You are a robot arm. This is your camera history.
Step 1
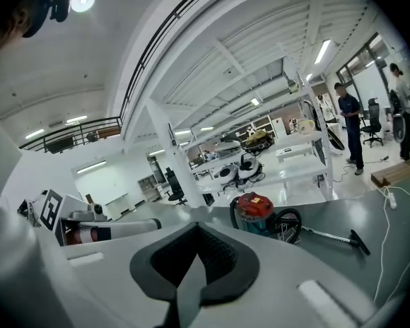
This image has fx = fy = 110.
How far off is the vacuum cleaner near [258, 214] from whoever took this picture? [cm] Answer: 74 cm
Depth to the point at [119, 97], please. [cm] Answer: 250 cm
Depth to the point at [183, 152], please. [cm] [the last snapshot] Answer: 195 cm
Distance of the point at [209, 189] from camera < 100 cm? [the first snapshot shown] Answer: no
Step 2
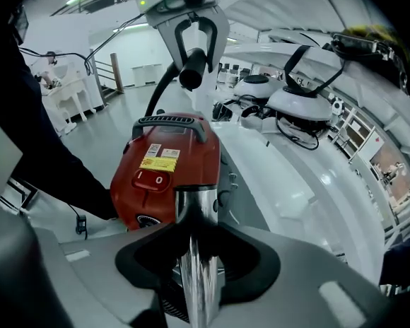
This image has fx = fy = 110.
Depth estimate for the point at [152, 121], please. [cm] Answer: 17 cm
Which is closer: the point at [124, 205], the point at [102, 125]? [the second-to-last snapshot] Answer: the point at [102, 125]
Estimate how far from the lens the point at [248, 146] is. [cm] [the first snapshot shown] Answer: 121 cm
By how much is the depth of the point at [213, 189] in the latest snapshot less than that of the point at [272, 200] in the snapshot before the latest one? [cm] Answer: 136 cm
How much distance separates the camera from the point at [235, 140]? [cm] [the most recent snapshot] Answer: 119 cm
